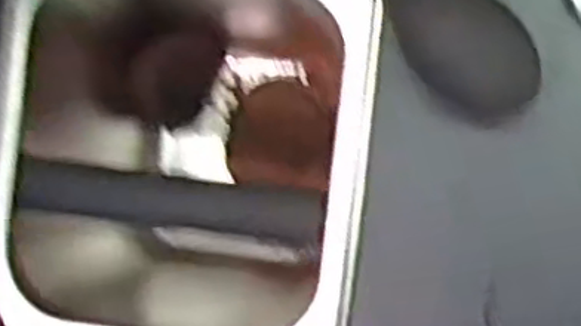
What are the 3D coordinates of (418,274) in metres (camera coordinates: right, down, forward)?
(0.053, 0.046, 0.385)

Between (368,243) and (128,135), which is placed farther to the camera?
(128,135)

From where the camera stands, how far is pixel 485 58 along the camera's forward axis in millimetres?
346

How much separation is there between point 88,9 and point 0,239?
0.12 metres

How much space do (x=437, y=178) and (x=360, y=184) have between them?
0.102ft

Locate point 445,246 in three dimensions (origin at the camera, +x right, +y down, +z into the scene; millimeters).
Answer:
(63, 34, 382)

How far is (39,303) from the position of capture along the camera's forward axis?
1.374 ft

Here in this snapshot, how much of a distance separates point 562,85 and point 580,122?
16mm

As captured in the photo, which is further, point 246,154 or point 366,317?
point 246,154

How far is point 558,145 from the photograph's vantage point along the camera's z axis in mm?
369

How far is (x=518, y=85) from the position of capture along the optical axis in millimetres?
349

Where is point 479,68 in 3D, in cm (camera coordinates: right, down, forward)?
(7.0, -3.5, 34.6)

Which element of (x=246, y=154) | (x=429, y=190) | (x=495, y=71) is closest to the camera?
(x=495, y=71)

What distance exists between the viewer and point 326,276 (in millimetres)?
384

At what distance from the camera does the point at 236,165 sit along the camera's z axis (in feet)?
1.67

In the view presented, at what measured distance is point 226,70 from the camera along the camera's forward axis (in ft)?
1.77

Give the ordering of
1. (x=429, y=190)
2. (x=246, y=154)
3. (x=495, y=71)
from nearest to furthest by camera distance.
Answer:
(x=495, y=71)
(x=429, y=190)
(x=246, y=154)

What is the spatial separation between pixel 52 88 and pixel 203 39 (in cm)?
10.7

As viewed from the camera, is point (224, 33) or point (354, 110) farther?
point (224, 33)

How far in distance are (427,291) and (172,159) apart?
21.2 centimetres

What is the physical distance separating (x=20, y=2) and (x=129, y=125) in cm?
14.4

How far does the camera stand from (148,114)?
0.53 m

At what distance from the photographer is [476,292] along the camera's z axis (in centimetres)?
38.0
